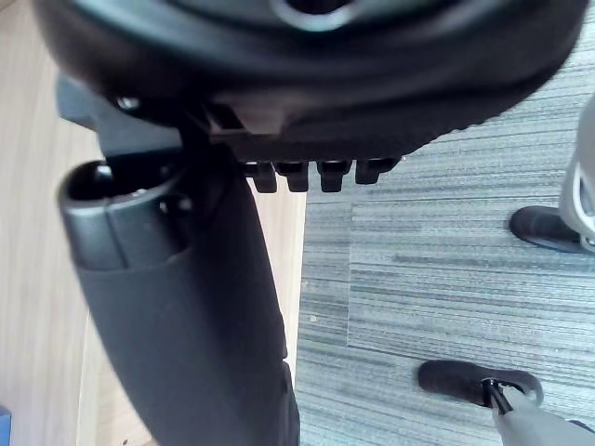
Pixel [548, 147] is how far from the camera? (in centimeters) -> I'd say 51.1 centimeters.
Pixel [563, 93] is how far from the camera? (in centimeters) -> I'd say 51.0 centimeters.
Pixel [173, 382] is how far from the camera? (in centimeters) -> I'd say 5.9 centimeters.
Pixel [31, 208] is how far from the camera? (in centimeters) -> I'd say 29.5 centimeters.
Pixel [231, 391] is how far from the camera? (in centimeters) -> I'd say 6.6 centimeters.
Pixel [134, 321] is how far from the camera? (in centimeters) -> I'd say 5.4 centimeters.
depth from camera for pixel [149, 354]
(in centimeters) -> I'd estimate 5.7 centimeters.
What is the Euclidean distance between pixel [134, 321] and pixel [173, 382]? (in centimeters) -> Looks like 1.7 centimeters.
